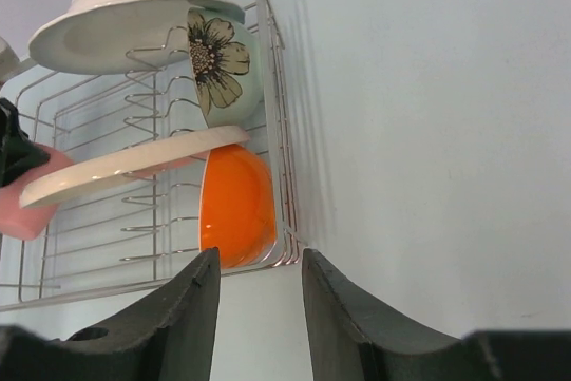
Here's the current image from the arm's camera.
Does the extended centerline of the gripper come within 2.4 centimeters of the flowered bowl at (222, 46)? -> no
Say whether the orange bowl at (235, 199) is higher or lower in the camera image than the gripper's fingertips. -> higher
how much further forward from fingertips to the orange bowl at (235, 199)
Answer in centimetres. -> 11.8
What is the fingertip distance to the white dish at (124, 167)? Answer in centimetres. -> 15.9
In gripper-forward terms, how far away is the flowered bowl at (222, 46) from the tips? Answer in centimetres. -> 24.0
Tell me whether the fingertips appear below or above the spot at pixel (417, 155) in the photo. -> below
